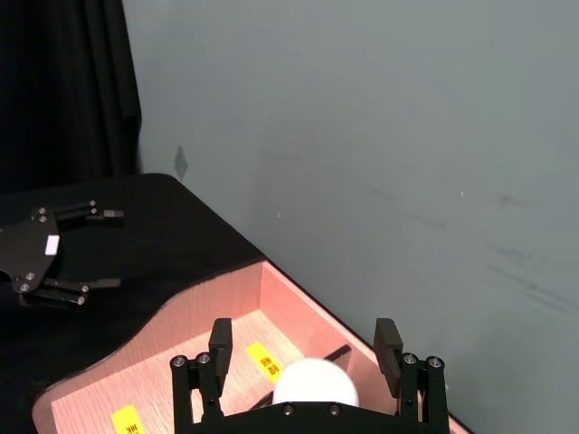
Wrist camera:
distance from the spot at pixel 458,26 to the cap at 314,384? A rough figure will do. Answer in a sentence. As the crow flies, the spot at pixel 458,26 to the cap at 314,384 is 28 centimeters.
How far do you reckon the spot at pixel 577,231 is from the spot at pixel 128,14? A rough figure will do. Answer in a sentence. A string stretched from the spot at pixel 577,231 to the spot at pixel 128,14 would measure 92 centimeters.
is the spot at pixel 262,127 behind the cap at 314,384 depth-wise
Write 1 for yes and 0 for no. 1
Give an estimate of the distance between the spot at pixel 262,127 and the spot at pixel 514,295. A rough figure will do. Answer in a sentence. From the spot at pixel 262,127 to the spot at pixel 514,295 it is 36 centimeters.
From this vantage point, how far off is the spot at pixel 577,231? A rough figure will do. Answer in a sentence. The distance between the lens and the spot at pixel 577,231 is 24 centimeters.
